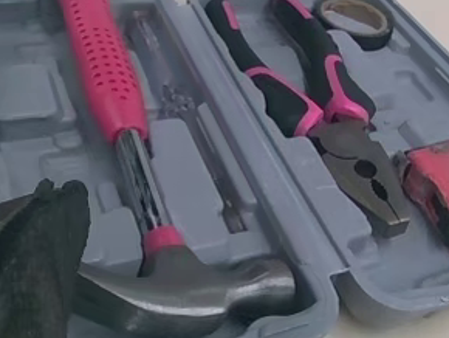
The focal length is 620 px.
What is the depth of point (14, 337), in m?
0.069
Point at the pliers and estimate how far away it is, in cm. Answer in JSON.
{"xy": [332, 117], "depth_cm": 25.8}
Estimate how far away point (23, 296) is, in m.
0.072
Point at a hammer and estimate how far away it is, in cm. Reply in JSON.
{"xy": [177, 300], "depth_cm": 17.4}
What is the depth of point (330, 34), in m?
0.304
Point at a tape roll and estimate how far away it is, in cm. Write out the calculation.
Location: (370, 24)
Edge pixels: (321, 2), (389, 36)
Span in the image = √((389 − 321)² + (36 − 2)²) = 76 px
Physical span ≈ 4.1 cm
Distance = focal length × physical span / span in the image = 620 × 4.1 / 76 = 33.4 cm
